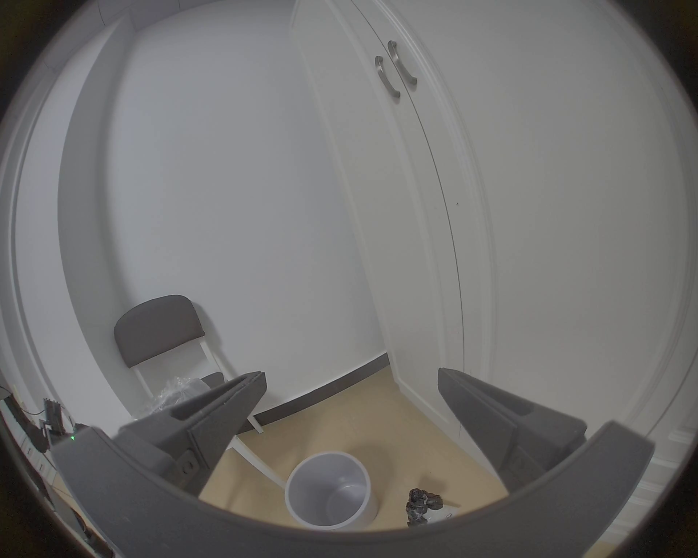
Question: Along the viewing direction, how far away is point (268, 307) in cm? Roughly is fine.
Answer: 76 cm.

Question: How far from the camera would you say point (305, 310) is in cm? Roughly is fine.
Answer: 83 cm.

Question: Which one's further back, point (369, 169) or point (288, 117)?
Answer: Point (288, 117).

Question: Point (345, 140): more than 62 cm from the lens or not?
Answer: No.

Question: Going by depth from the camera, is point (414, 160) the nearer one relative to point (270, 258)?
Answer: Yes.

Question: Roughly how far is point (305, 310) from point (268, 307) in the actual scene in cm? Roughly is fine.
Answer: 16 cm.

